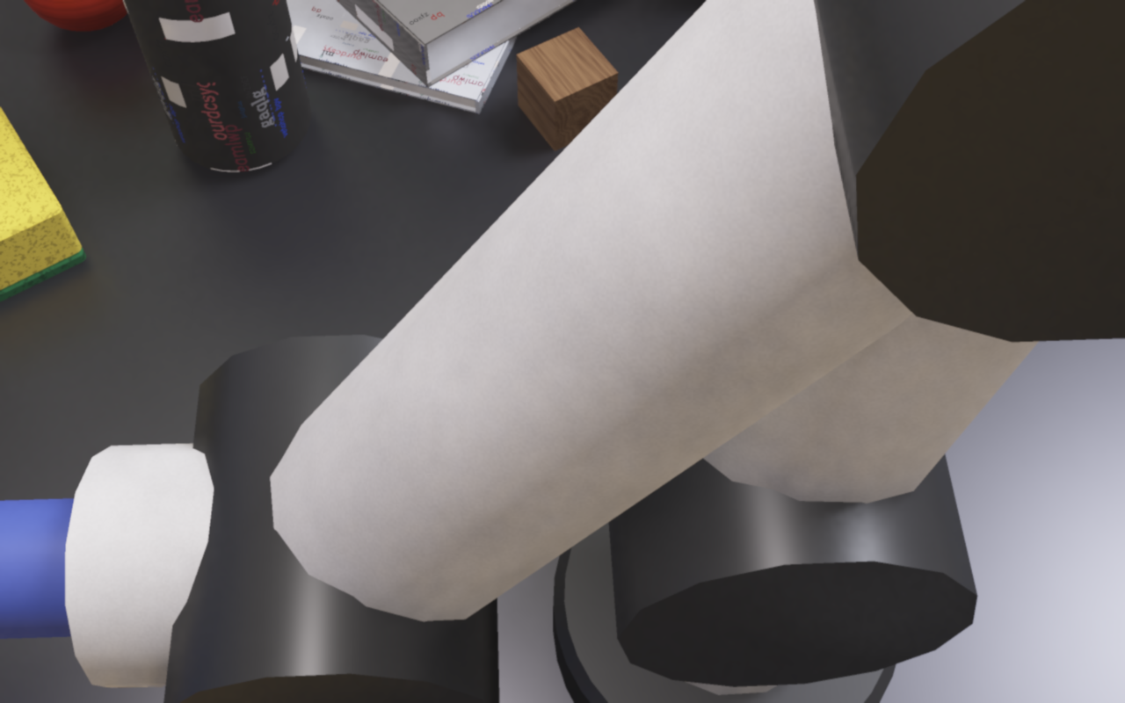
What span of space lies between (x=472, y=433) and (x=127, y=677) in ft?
0.515

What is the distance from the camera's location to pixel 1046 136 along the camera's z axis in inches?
7.03

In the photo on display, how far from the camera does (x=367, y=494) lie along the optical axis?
0.319 meters

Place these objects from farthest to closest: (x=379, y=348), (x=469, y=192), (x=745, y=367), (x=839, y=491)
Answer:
(x=469, y=192) → (x=379, y=348) → (x=839, y=491) → (x=745, y=367)

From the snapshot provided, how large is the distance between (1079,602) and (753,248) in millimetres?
332

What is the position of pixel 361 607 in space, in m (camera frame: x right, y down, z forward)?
(-0.053, 0.067, 0.341)

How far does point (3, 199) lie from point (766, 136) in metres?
0.426

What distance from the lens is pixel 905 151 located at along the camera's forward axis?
18.0 cm

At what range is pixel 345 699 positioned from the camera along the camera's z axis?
0.349 meters

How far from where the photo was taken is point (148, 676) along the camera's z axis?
1.231 ft

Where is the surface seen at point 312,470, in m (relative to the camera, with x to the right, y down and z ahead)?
(-0.065, 0.031, 0.338)

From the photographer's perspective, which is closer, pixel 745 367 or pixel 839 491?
pixel 745 367

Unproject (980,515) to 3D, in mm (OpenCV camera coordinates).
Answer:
(166, 65, 516)

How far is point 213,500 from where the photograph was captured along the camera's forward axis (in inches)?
14.48

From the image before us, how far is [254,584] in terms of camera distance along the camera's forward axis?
1.133 feet

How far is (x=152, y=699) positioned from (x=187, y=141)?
9.87 inches

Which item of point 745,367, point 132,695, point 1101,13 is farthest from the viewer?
point 132,695

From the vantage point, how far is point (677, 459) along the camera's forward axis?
0.285 meters

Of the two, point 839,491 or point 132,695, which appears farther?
point 132,695

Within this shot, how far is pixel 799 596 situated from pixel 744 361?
0.096 m

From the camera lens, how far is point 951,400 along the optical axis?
0.273 meters

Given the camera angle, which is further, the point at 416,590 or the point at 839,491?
the point at 416,590

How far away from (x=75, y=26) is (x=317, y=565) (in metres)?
0.401
